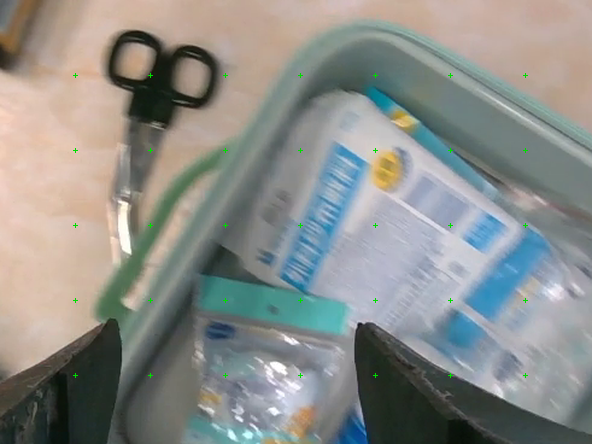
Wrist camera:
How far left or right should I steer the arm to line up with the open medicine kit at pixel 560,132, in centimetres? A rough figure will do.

right: 13 cm

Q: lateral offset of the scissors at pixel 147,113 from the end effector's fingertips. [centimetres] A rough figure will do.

left: 5 cm

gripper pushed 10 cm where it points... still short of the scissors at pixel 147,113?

yes

